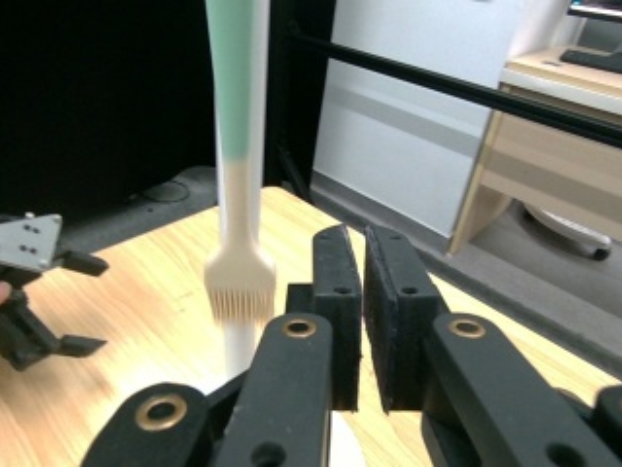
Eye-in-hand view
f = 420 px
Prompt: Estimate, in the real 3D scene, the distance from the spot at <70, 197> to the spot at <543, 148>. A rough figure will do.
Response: about 162 centimetres

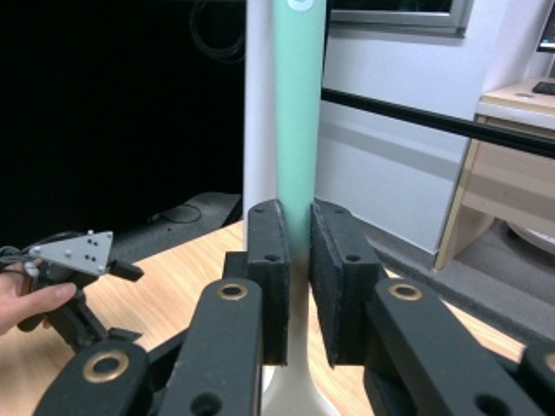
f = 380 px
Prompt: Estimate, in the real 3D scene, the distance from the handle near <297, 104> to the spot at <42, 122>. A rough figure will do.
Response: about 150 centimetres

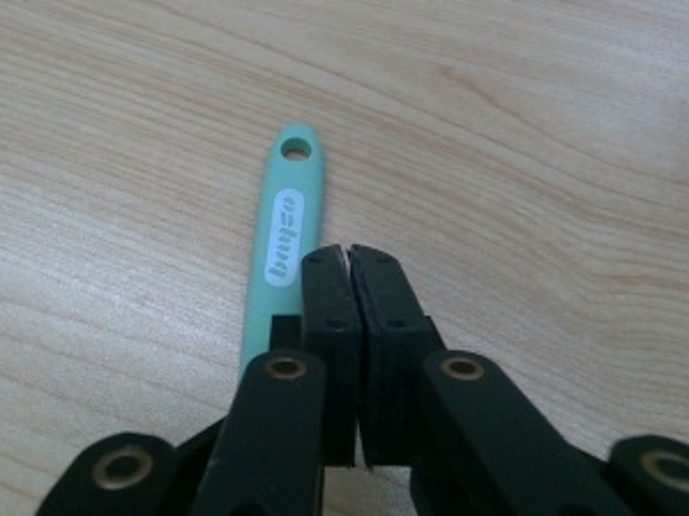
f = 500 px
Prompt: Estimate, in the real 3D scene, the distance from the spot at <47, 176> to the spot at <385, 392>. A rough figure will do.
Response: about 10 centimetres

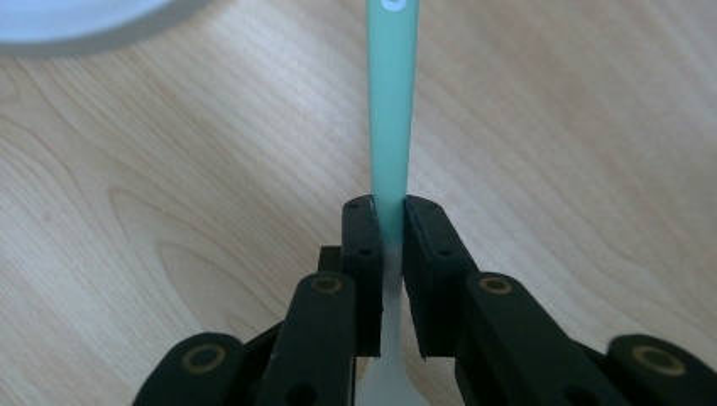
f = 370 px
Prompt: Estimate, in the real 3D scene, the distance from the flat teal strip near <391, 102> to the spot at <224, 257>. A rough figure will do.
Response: about 10 centimetres

